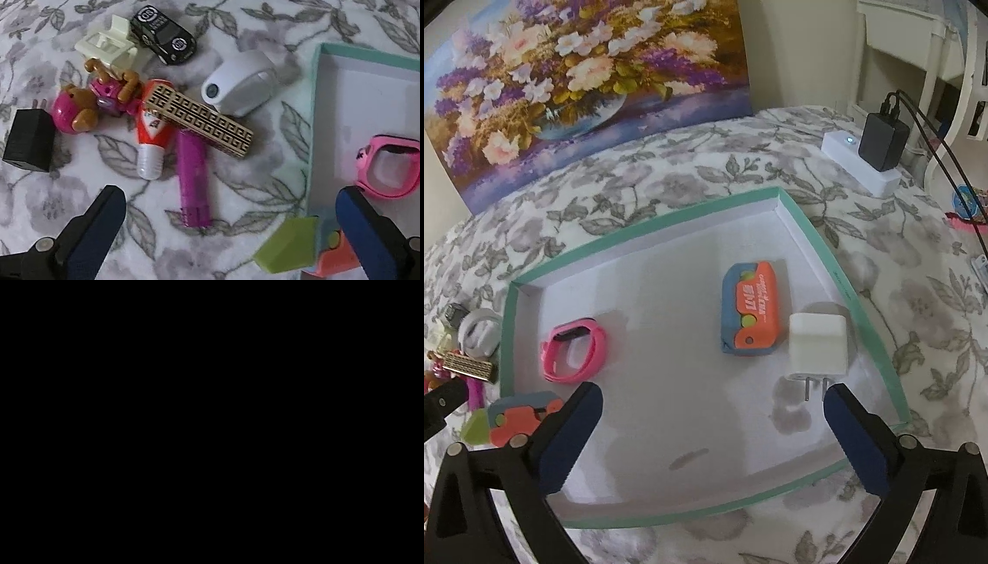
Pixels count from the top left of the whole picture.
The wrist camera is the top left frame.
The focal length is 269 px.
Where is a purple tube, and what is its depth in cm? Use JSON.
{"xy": [193, 179], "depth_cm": 18.6}
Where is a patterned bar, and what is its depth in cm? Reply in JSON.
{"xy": [200, 122], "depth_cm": 18.6}
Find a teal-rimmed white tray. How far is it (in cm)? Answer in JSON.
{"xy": [418, 70], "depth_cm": 20.3}
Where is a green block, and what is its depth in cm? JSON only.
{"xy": [289, 246], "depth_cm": 12.8}
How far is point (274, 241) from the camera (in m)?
0.131
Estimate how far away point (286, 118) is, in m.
0.210
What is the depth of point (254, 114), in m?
0.213
